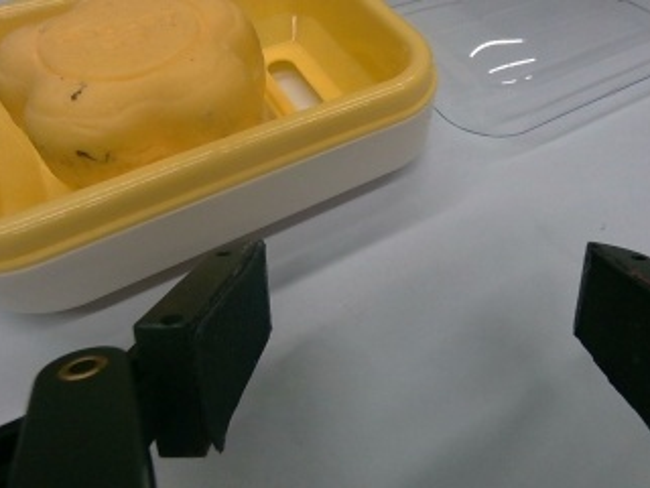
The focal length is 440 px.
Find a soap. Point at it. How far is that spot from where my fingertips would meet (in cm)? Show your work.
Where the fingertips would meet: at (417, 273), depth: about 11.4 cm
Soap: at (126, 78), depth: about 9.6 cm
Ahead = object depth - fingertip depth = 9.6 - 11.4 = -1.8 cm
Right of the fingertips: about -6.5 cm
Down from the fingertips: about -4.4 cm
Distance = sqrt(ahead^2 + right^2 + down^2) = sqrt((-1.8)^2 + (-6.5)^2 + (-4.4)^2) = 8.1 cm
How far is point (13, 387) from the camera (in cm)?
10.2
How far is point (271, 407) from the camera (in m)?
0.10
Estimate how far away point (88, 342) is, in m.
0.11
